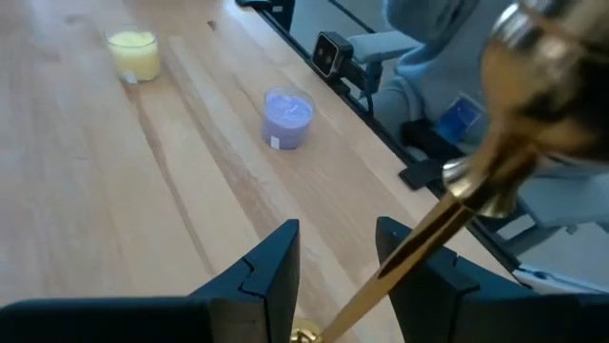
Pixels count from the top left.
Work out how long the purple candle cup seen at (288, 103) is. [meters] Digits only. 0.065
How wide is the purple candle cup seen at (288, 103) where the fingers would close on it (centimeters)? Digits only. 4.5
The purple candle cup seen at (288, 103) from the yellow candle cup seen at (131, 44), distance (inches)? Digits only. 6.9
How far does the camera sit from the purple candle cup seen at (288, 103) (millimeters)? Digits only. 311
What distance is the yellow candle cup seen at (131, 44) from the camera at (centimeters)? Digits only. 31.7
